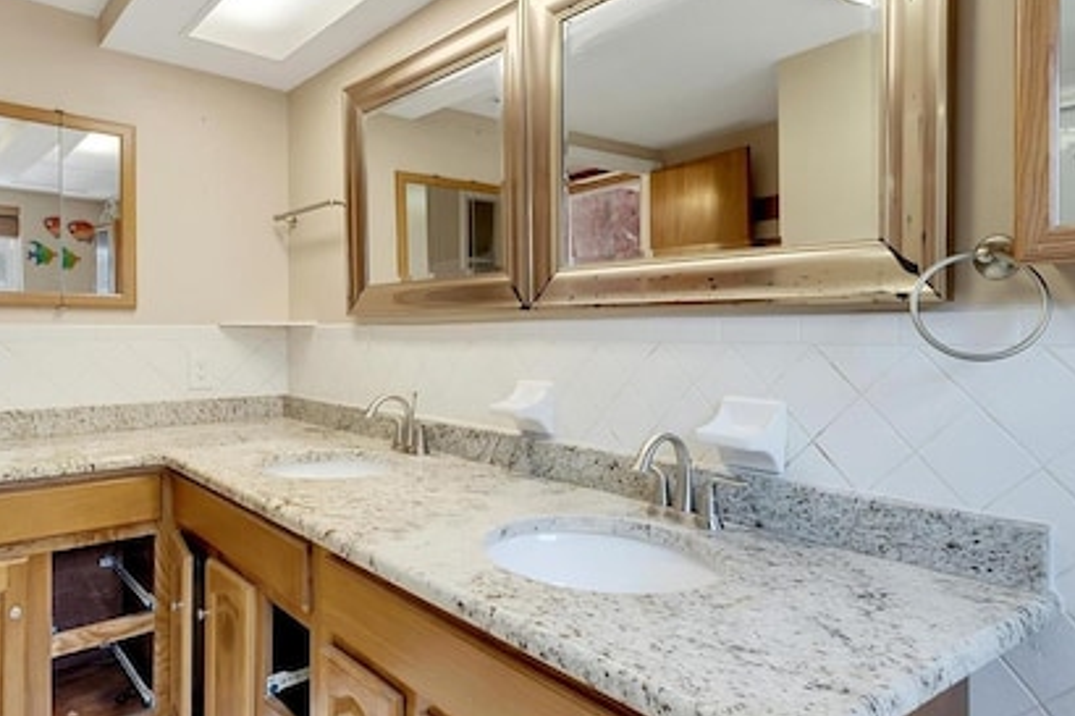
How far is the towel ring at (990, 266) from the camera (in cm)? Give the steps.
Endpoints: (919, 337), (1044, 274)
Actual span ≈ 18.6 cm
Span in the image = √((1044 − 919)² + (337 − 274)²) = 140 px
Focal length ≈ 710 px
Distance from the camera = focal length × actual span ÷ span in the image = 710 × 18.6 ÷ 140 = 94.3 cm
